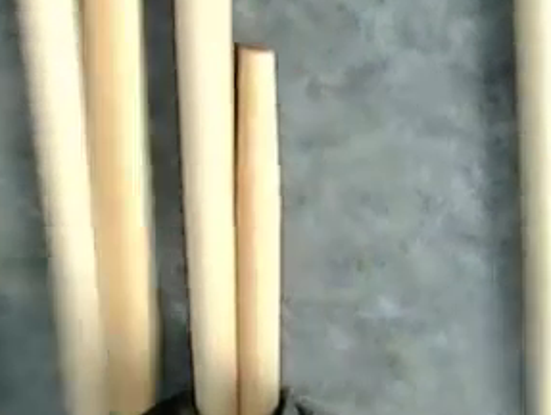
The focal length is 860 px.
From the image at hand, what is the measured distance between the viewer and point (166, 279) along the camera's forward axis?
0.122 meters

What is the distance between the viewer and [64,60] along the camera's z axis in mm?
106

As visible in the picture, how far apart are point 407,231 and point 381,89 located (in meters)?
0.020

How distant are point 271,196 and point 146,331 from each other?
2.7cm

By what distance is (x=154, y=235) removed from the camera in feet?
0.391

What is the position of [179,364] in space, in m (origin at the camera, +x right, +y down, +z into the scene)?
(-0.014, 0.023, 0.127)

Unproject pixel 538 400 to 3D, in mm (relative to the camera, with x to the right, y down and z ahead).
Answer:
(39, 28, 127)

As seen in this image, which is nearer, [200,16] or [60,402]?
[200,16]

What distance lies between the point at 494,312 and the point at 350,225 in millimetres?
25

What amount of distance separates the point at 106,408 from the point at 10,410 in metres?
0.014

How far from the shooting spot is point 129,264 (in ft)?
0.383

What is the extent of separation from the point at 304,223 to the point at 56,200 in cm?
3.2

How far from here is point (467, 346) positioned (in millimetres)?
124

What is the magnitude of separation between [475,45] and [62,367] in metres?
0.071

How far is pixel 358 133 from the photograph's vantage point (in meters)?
0.111

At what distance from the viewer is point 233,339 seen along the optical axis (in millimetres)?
122

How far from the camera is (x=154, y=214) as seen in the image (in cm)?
11.8

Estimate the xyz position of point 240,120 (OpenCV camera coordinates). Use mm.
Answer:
(-4, -11, 110)

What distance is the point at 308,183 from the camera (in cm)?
11.3
